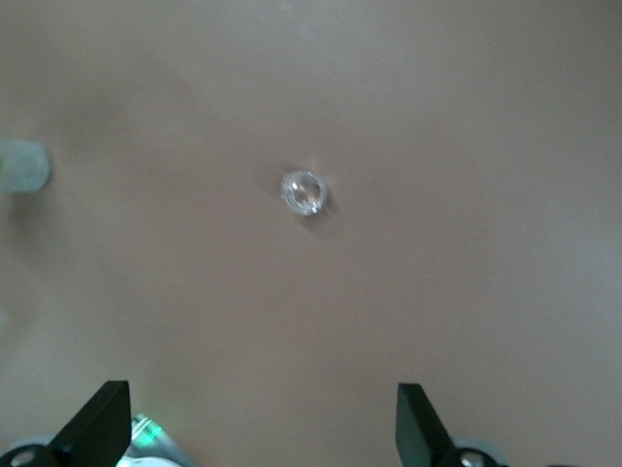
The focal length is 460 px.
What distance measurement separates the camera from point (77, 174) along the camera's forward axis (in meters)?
0.630

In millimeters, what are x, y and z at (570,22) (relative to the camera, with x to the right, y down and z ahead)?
(289, -234, 506)

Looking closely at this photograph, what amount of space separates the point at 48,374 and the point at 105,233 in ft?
0.797

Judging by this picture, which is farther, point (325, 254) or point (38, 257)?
point (38, 257)

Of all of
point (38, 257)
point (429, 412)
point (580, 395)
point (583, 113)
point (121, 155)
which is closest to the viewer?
point (429, 412)

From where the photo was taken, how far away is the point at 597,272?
53.0 cm

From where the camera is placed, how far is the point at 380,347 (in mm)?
584

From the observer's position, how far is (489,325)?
1.830ft

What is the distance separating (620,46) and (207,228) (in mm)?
528

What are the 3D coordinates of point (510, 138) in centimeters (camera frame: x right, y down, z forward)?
(23.1, -11.1, 53.0)

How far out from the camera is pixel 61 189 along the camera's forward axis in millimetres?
637

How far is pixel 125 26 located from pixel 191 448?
1.942 feet

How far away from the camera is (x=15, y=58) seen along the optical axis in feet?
2.051

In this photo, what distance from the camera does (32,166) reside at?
1.982 feet

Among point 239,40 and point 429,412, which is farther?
point 239,40

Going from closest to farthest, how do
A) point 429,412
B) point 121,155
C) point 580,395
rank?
point 429,412, point 580,395, point 121,155

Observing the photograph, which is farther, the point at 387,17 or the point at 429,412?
the point at 387,17

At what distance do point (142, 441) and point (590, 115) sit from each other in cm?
72.5

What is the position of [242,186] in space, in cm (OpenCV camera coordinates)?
(-8.9, -6.1, 59.2)

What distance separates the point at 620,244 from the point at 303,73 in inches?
16.51

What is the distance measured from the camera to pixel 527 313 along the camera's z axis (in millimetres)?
549

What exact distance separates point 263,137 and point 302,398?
1.142ft

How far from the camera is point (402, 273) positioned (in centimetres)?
56.9
